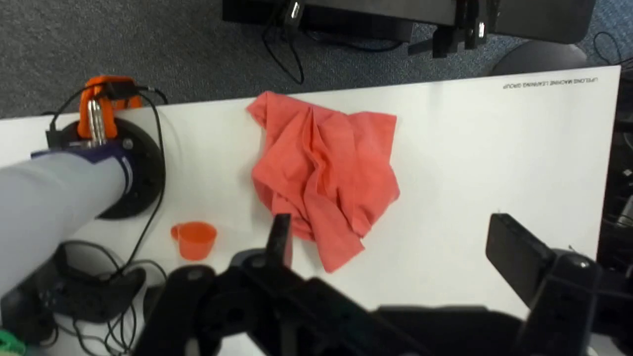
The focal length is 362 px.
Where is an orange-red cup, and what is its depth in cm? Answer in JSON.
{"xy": [196, 240], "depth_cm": 56.5}
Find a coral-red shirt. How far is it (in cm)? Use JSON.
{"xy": [331, 163], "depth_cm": 48.7}
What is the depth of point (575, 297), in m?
0.091
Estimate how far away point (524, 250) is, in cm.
13.1
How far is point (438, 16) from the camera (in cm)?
49.9
